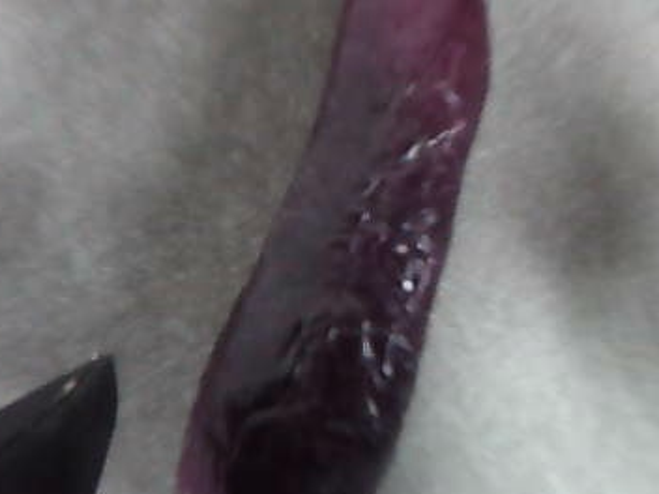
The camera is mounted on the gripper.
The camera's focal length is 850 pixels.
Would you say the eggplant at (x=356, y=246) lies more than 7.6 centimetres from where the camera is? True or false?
True.
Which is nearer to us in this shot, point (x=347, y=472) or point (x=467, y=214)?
Point (x=347, y=472).
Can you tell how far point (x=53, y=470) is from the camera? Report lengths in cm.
11.5 centimetres.
